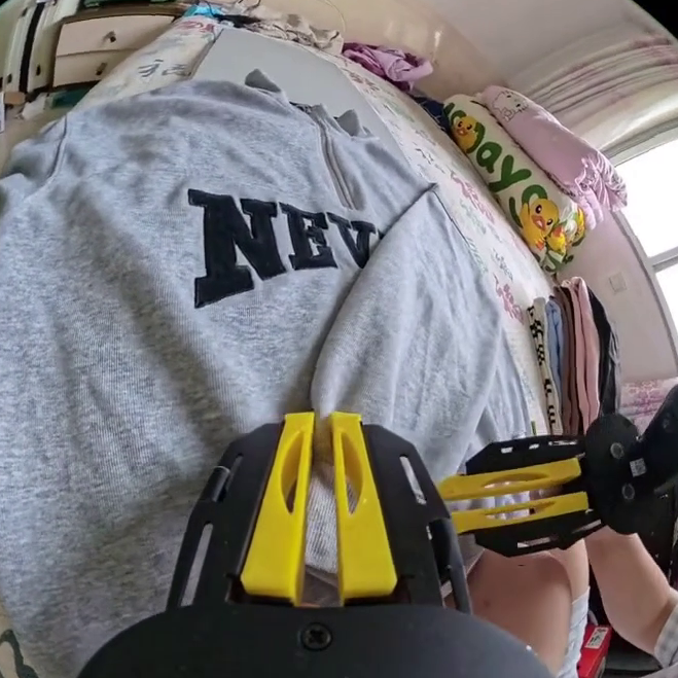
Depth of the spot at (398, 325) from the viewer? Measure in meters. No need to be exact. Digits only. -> 0.27
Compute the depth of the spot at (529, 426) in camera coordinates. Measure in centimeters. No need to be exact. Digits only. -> 40
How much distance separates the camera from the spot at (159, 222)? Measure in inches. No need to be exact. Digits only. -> 8
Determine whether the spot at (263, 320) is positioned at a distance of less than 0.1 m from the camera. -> No
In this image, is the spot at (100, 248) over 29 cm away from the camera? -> No
